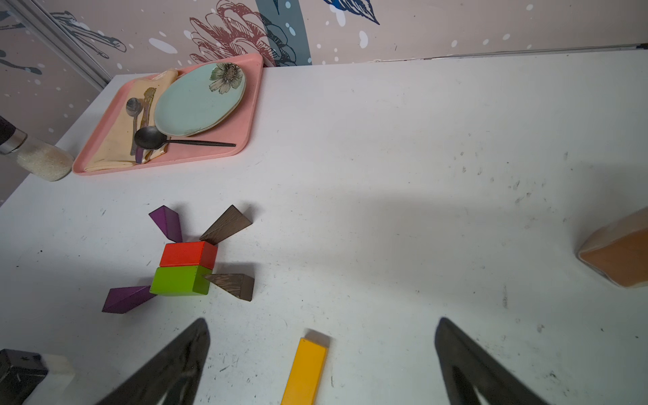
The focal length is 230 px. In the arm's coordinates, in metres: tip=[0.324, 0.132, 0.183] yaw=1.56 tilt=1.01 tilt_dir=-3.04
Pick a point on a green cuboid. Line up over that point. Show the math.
Green cuboid: at (180, 280)
Going straight down, the gripper lands at: (351, 339)
Offset right in the picture ≈ -0.204 m
Offset up in the picture ≈ 0.056 m
Picture right, in the arm's axes = (cos(yaw), sin(yaw)) = (cos(1.56), sin(1.56)) = (0.011, 1.000)
Picture up, in the arm's axes = (-sin(yaw), cos(yaw)) = (-1.000, 0.011)
Move = offset right × picture right + offset up × picture up = -0.204 × (0.011, 1.000) + 0.056 × (-1.000, 0.011) = (-0.058, -0.203) m
Goal = tip + move = (0.324, 0.132) + (-0.058, -0.203) = (0.266, -0.071) m
Distance to move = √((-0.058)² + (-0.203)²) = 0.211 m
Lined up to begin with (within 0.02 m)? 0.211 ≥ 0.02, so no
